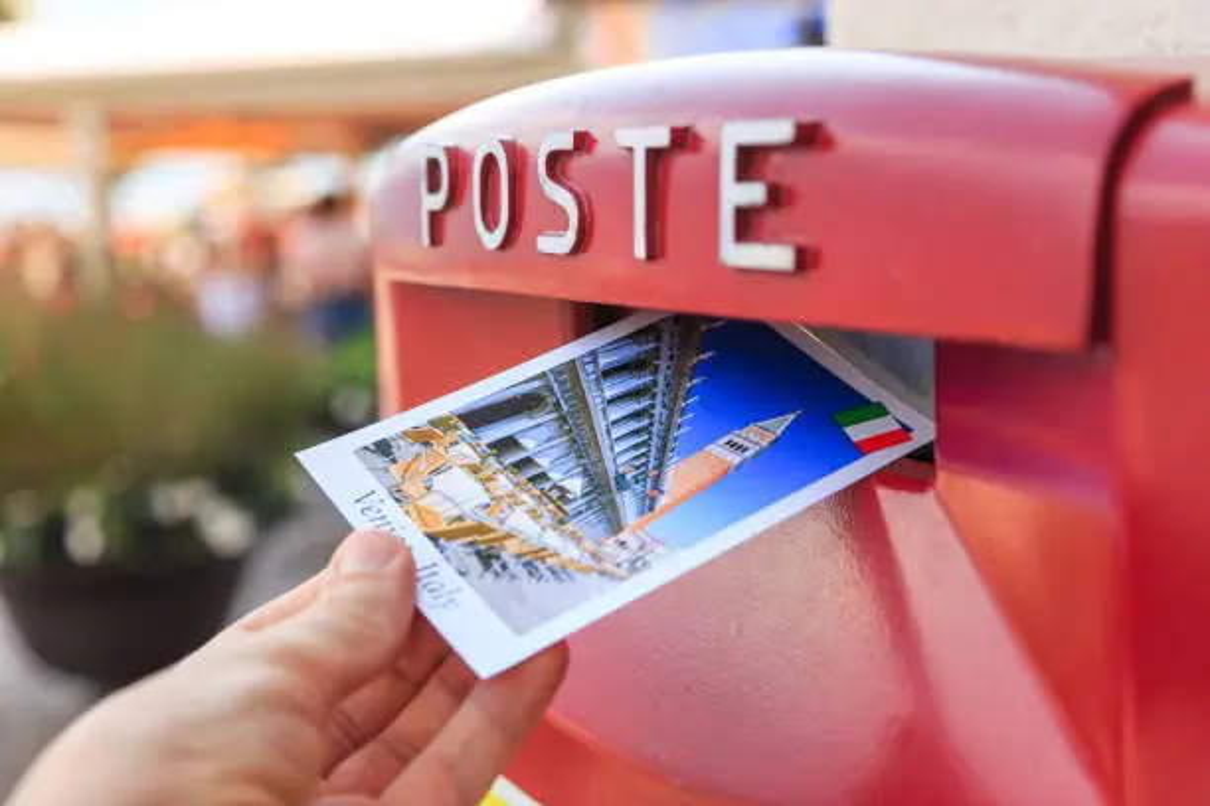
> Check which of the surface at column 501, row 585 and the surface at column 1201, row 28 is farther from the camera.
The surface at column 1201, row 28.
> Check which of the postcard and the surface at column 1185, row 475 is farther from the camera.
The postcard.
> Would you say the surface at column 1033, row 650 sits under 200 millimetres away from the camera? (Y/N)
N.
